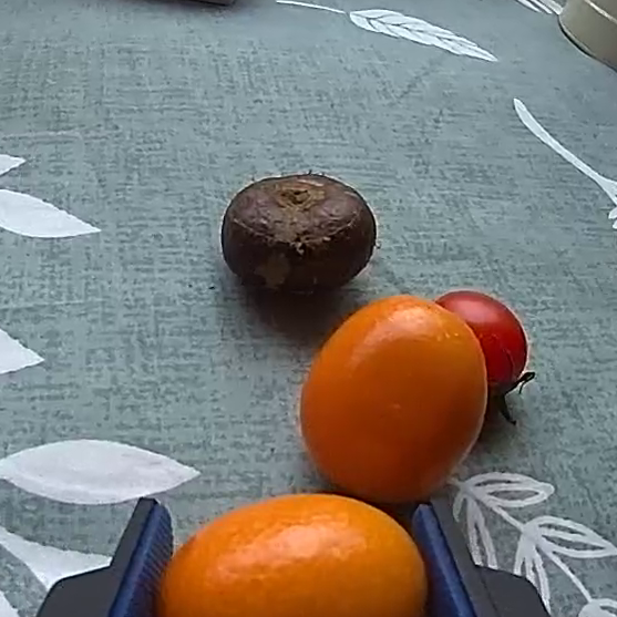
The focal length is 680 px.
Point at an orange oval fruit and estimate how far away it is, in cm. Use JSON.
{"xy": [290, 604], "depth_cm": 9.3}
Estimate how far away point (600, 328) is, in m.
0.192
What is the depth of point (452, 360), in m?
0.128
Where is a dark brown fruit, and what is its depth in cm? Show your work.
Location: (290, 234)
Edge pixels: (222, 233), (376, 233)
Size in the image = 376 - 222 = 154 px
Physical size ≈ 3.9 cm
Depth = focal length * physical size / size in the image = 680 * 3.9 / 154 = 17.2 cm
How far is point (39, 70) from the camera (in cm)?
23.1
